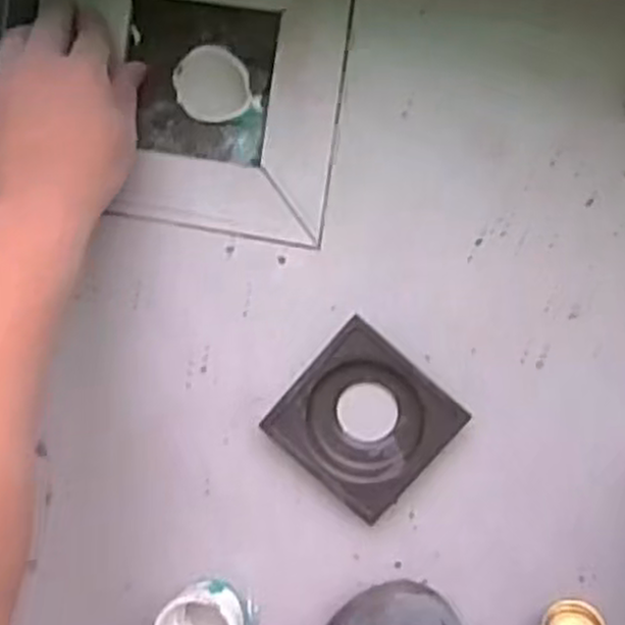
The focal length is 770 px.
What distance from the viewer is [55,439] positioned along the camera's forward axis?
569 mm

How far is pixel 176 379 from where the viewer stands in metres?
0.544

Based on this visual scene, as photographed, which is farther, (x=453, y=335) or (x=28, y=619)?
(x=28, y=619)

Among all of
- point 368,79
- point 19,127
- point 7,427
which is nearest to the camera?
point 7,427

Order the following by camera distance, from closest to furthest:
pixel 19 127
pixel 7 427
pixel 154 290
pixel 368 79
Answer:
1. pixel 7 427
2. pixel 19 127
3. pixel 368 79
4. pixel 154 290

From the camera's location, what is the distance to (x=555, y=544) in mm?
522

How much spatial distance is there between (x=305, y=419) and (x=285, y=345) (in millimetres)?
51

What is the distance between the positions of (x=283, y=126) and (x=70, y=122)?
135mm

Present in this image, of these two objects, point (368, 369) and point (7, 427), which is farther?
point (368, 369)

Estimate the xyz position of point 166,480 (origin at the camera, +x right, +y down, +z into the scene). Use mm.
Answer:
(-98, 114, 559)

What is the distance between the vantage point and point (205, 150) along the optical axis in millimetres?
538

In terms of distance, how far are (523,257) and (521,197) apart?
0.127 ft

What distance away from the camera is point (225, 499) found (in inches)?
21.77

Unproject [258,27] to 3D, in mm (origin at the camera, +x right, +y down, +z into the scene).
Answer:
(-36, -188, 500)

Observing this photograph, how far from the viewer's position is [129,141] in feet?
1.524

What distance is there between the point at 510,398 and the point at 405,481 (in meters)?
0.087

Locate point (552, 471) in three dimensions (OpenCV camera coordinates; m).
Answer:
(0.160, 0.106, 0.512)

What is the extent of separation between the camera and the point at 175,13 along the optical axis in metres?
0.511

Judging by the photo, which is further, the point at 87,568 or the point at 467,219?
the point at 87,568

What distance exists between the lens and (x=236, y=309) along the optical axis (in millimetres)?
528

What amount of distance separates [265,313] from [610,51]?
0.278 meters

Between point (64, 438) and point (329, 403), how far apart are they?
0.190 metres

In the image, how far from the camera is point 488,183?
481 millimetres
